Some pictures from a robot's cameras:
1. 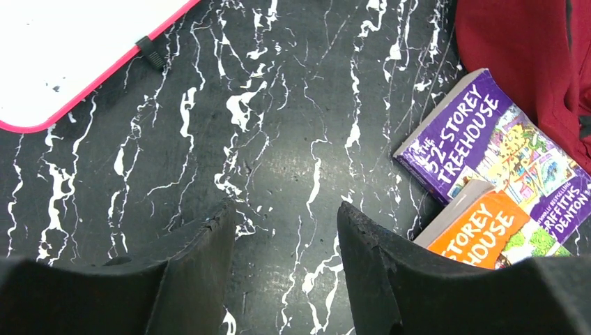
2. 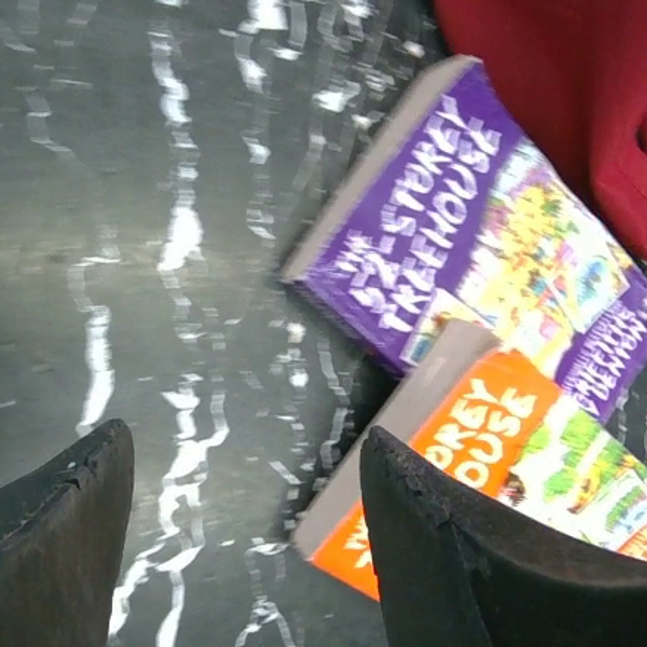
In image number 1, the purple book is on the right.
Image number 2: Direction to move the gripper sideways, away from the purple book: left.
